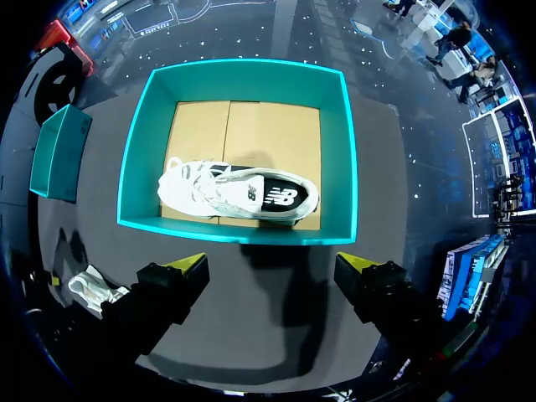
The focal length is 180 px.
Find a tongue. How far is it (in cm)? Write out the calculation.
Location: (243, 193)
Opposite edges: (241, 178), (241, 207)
Size in pixels = 207 - 178 = 29 px
True size ≈ 4.3 cm
Distance = focal length × true size / size in pixels = 180 × 4.3 / 29 = 26.7 cm
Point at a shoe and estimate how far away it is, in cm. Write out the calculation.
Location: (202, 188)
Opposite edges: (235, 217), (241, 166)
Size in pixels = √((241 - 235)² + (217 - 166)²) = 51 px
True size ≈ 8.1 cm
Distance = focal length × true size / size in pixels = 180 × 8.1 / 51 = 28.6 cm
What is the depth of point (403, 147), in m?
0.411
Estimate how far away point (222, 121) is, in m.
0.368
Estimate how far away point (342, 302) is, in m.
0.352
